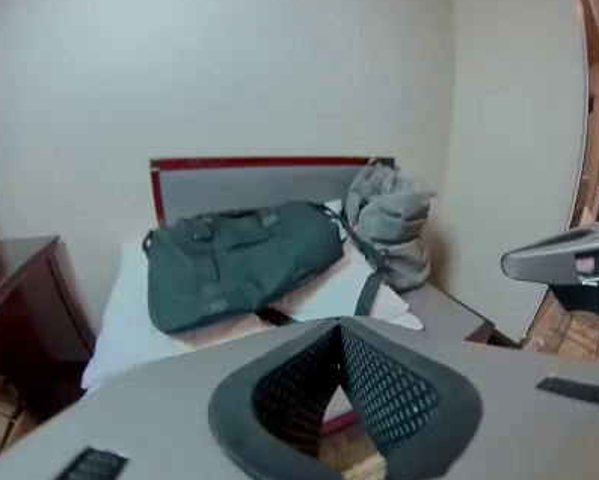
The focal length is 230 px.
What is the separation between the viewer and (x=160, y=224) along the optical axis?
2.217ft

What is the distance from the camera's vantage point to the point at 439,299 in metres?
0.684

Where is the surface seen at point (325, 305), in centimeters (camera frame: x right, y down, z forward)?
(5.8, 15.7, 54.2)

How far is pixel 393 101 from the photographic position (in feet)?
2.600

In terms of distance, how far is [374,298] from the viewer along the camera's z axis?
0.521 m

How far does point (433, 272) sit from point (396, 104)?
1.035 metres

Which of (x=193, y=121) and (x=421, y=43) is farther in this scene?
(x=421, y=43)

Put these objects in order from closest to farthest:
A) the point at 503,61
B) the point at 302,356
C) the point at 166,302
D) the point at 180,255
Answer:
the point at 302,356 → the point at 166,302 → the point at 180,255 → the point at 503,61

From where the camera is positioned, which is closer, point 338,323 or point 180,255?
point 338,323

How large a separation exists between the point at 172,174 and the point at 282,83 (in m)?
0.449

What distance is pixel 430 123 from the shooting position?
0.900 m

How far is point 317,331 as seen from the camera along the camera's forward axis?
10.1cm

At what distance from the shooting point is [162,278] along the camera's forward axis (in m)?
0.481

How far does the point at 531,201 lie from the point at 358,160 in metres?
0.793

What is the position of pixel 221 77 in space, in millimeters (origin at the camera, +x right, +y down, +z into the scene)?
(-253, -479, 582)

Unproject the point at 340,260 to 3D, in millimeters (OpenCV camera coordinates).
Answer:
(104, 54, 589)

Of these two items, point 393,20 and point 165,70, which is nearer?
point 165,70

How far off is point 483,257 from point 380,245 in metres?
0.755

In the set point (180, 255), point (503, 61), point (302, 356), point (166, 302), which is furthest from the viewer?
point (503, 61)

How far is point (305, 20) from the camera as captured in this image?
567mm

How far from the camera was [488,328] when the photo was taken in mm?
554

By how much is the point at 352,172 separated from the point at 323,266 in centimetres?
44.0

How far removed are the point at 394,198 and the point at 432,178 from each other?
62.9 cm
